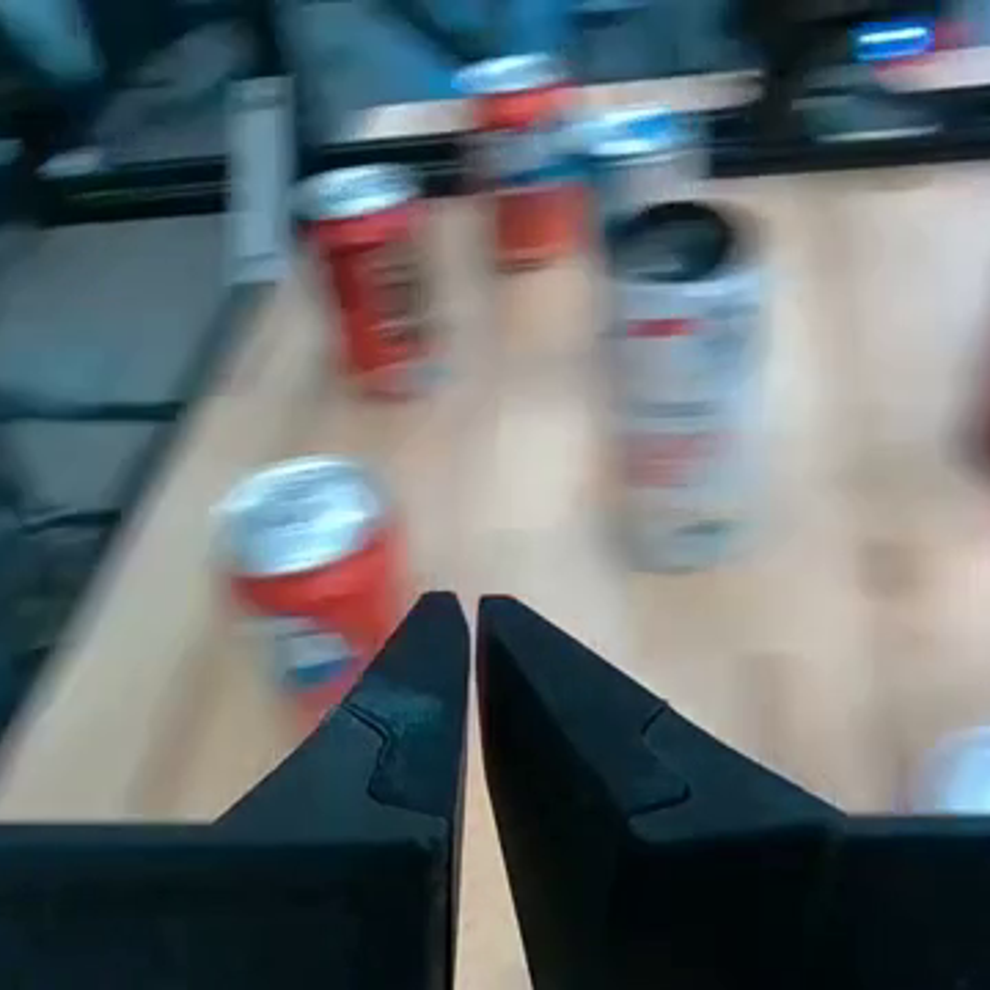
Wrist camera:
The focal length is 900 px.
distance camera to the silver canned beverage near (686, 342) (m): 0.316
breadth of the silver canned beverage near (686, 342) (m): 0.058
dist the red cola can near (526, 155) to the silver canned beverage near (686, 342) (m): 0.284
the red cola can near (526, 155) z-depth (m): 0.553
